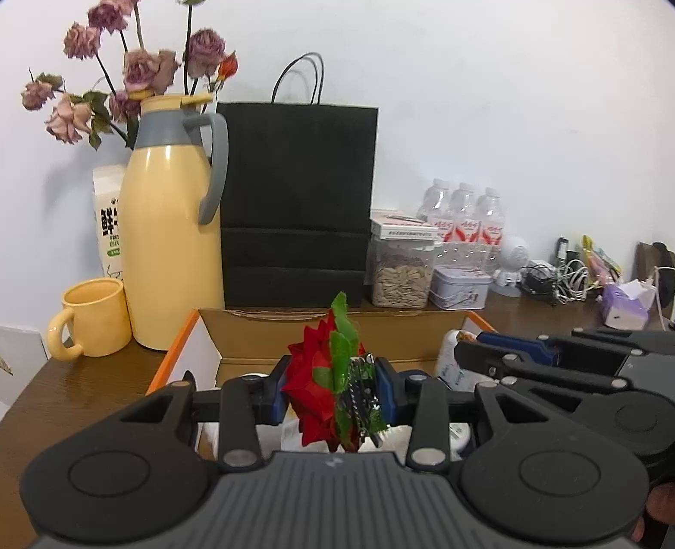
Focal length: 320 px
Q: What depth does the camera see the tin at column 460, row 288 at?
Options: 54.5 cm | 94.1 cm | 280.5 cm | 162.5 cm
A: 54.5 cm
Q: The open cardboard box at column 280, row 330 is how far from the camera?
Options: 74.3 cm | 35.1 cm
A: 35.1 cm
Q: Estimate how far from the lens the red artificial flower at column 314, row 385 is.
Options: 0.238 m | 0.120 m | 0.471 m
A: 0.120 m
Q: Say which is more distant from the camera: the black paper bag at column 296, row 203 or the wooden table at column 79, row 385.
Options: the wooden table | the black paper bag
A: the black paper bag
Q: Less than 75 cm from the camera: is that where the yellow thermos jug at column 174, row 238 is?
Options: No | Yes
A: Yes
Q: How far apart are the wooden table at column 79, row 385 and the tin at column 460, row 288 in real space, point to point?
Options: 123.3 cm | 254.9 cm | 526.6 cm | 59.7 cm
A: 59.7 cm
